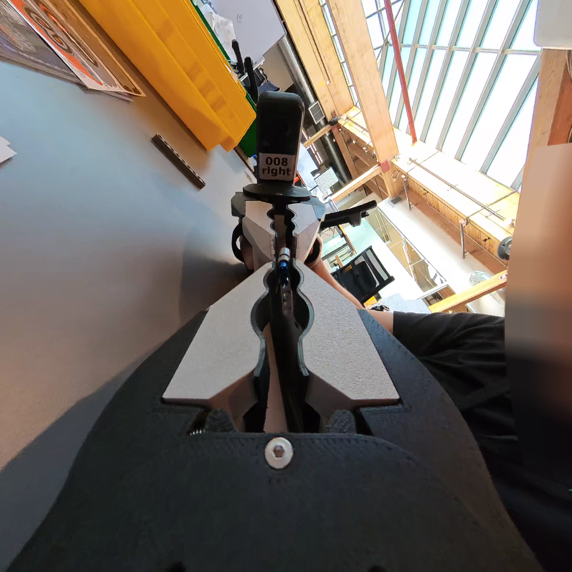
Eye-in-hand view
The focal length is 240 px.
Find the distance between the grey table located at (77, 247) and the camera. Tell me briefly. Roughly 128 millimeters from the viewpoint.
How far is the yellow bin located at (186, 61) from me, looking through this camera? Tell me briefly. Around 330 millimeters.
How much distance separates the camera from the long dark beam located at (178, 165)? Tell me briefly. It's about 287 millimeters away.
How much distance separates the camera from the point at (531, 20)? Tell me briefly. Somewhere near 3601 millimeters.
Given 200 millimeters, is the point at (230, 373) nearer the camera than that? (yes/no) yes
Measure the yellow bin located at (186, 61) to the long dark beam located at (178, 165), straight line. Tell me briefly. Just about 170 millimeters.
